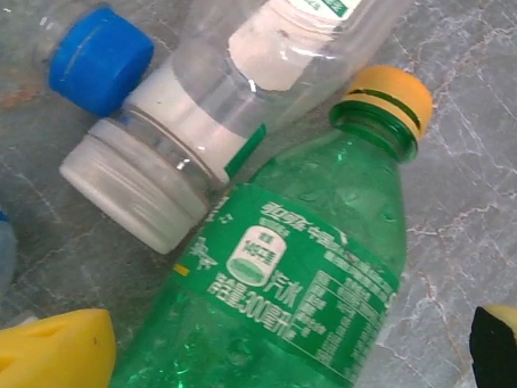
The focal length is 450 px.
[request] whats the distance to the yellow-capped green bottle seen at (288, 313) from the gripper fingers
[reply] The gap is 9 mm.
